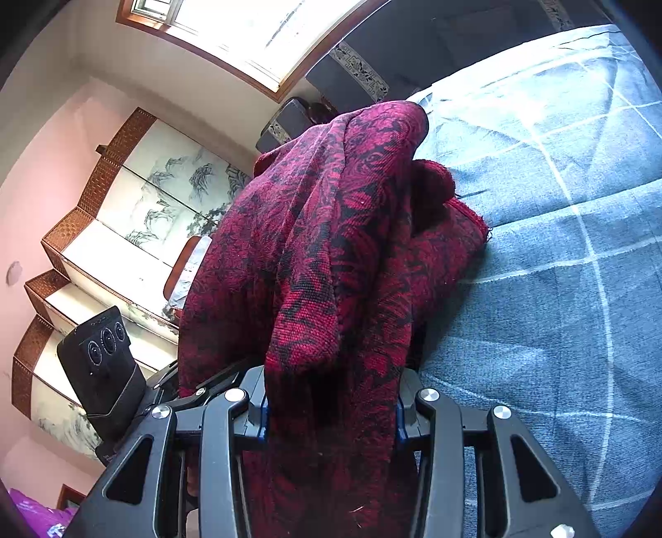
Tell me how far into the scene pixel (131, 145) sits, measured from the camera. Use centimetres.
It's about 141.2 cm away.
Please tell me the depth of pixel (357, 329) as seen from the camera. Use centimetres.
Estimated at 8.7 cm.
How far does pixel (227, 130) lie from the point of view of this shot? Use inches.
Pixel (227, 130) sits about 68.3 in away.
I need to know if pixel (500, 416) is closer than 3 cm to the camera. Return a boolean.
False
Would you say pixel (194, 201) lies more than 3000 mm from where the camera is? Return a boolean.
False
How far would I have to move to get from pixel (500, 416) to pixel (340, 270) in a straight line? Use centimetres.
Around 7.5 cm, point to point.
